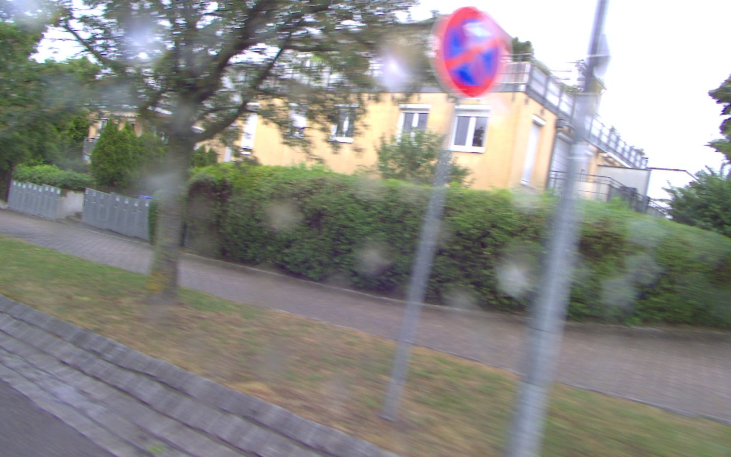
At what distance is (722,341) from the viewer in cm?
828

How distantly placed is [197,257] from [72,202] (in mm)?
9709

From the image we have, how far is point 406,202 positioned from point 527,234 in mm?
2313

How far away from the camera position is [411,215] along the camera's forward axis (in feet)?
30.3

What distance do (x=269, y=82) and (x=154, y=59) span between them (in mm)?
1235

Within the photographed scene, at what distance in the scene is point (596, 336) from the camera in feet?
24.9

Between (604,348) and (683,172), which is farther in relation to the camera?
(683,172)

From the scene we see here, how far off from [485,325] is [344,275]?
3.65m

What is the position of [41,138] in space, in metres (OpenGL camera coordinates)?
(-7.77, 2.07, -12.28)

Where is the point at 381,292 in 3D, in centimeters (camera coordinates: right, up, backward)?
(33, -124, -987)

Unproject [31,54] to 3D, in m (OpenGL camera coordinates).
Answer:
(-7.03, 3.54, -10.79)

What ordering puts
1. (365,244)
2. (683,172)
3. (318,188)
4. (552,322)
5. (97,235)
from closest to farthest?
(552,322)
(365,244)
(318,188)
(97,235)
(683,172)

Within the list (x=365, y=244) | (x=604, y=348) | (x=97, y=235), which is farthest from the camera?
(x=97, y=235)

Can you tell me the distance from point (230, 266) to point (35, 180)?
46.9 ft

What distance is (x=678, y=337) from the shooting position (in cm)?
814

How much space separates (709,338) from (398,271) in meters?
5.67

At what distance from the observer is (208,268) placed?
36.3 ft

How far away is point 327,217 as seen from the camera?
10.2m

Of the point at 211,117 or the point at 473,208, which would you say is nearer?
the point at 211,117

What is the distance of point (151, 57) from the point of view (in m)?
5.03

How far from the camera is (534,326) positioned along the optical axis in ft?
26.5

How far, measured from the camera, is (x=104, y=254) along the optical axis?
11639 mm

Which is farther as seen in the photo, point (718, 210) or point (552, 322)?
point (718, 210)
